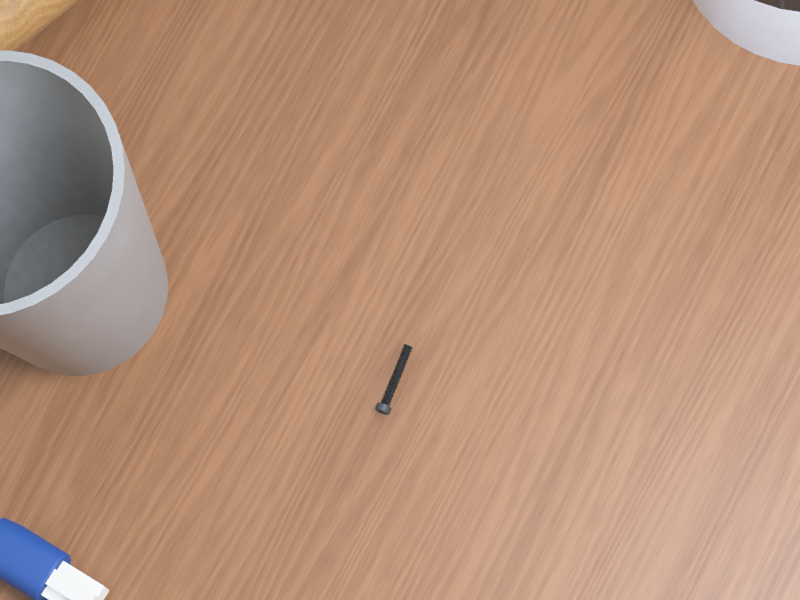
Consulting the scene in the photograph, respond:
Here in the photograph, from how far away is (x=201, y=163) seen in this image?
76.9 centimetres

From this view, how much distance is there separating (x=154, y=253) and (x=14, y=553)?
97 mm

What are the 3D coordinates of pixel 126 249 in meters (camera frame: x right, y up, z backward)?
(-0.075, 0.014, -0.684)

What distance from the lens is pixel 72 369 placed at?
2.435ft

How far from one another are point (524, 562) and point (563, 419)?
44 millimetres

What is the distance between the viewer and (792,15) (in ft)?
2.351

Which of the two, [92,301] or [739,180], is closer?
[92,301]

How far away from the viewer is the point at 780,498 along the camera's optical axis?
713mm

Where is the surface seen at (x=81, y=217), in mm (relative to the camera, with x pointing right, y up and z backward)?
(-98, 25, -765)

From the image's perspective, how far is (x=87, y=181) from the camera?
29.21 inches

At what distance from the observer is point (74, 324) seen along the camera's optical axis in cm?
69.1

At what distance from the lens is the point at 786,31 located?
72.9 cm

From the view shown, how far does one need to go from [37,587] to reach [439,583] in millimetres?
117

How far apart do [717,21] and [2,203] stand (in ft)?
0.725

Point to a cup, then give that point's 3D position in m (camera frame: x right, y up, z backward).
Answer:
[62, 222], at (-0.104, 0.024, -0.766)

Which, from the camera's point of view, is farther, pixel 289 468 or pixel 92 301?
pixel 289 468

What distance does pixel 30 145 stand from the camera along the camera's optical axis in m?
0.724

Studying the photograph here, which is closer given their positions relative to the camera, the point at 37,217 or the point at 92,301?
the point at 92,301
